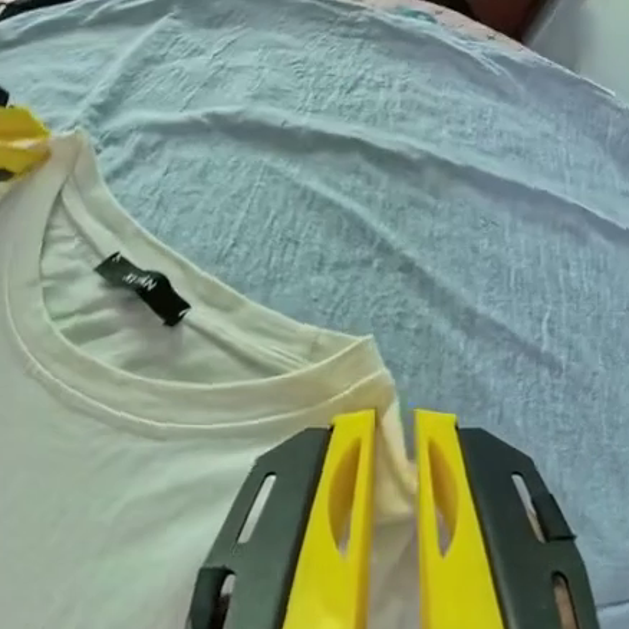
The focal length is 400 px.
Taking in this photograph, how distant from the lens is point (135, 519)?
5.96 inches

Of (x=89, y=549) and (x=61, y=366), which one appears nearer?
(x=89, y=549)

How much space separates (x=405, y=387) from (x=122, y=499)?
14.6cm

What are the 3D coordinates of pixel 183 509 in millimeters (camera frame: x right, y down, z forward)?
(-58, 76, 151)

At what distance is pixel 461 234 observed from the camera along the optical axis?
260 millimetres

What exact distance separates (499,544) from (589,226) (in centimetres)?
32.4

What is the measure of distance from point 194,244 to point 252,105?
14.1 cm

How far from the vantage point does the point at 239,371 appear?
0.628 feet

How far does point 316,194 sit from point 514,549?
235 millimetres

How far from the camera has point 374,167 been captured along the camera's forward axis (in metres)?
0.280

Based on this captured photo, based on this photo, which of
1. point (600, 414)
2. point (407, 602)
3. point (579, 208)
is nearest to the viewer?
point (407, 602)

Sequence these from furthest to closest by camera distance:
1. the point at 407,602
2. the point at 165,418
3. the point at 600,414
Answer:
the point at 600,414 > the point at 165,418 > the point at 407,602

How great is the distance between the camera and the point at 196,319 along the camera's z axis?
203 mm

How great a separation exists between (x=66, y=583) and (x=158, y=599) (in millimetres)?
47

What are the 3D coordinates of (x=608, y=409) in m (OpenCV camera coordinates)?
(0.186, 0.050, 0.207)

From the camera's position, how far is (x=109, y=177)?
25.5 centimetres

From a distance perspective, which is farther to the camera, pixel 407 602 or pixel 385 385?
pixel 385 385

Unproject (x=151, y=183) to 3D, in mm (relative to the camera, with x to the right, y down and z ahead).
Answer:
(-105, -88, 255)

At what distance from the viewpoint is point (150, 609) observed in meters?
0.129

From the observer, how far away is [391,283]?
0.231 metres

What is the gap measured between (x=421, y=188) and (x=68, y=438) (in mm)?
257

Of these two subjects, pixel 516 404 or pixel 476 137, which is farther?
pixel 476 137

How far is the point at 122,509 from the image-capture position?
15.4 cm
